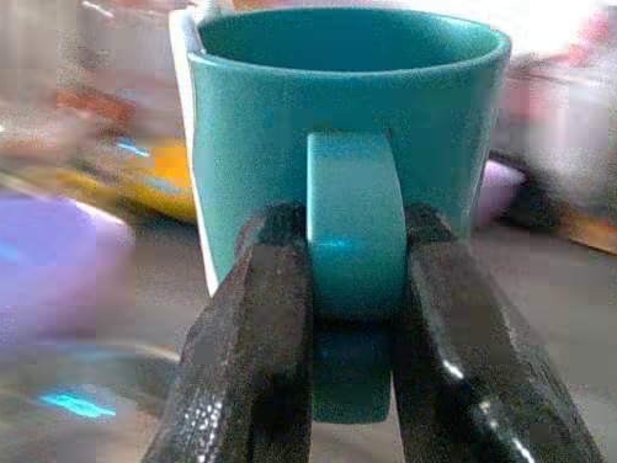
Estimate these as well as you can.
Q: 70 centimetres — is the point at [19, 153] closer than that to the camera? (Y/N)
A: Y
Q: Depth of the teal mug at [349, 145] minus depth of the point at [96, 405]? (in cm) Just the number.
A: -12.9
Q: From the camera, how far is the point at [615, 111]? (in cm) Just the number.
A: 53.0
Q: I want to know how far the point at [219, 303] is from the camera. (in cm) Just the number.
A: 6.5
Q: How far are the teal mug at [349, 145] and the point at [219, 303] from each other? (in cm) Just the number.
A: 3.7
